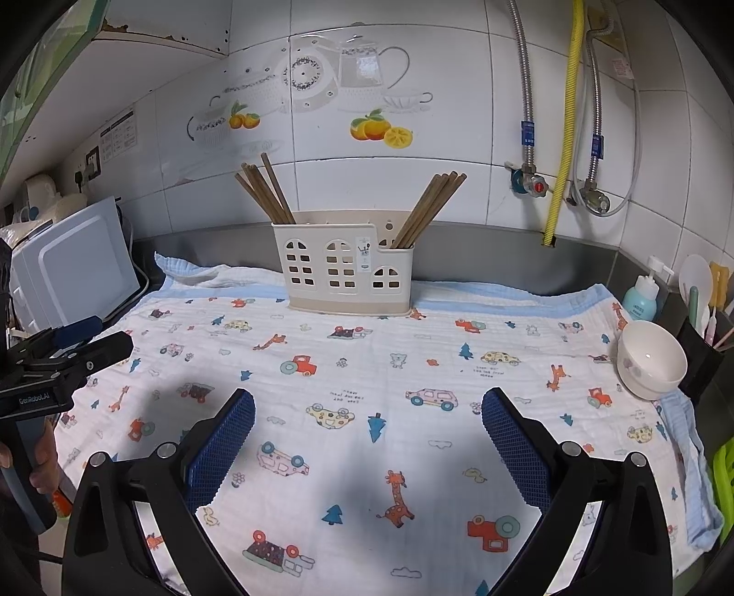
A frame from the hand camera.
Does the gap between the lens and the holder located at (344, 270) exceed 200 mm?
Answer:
Yes.
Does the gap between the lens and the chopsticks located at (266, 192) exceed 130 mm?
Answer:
Yes.
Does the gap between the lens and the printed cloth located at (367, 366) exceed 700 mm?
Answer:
No.
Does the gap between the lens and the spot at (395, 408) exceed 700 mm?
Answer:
No.
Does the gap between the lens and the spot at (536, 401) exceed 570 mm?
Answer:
No.
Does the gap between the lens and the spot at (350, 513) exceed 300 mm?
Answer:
No.
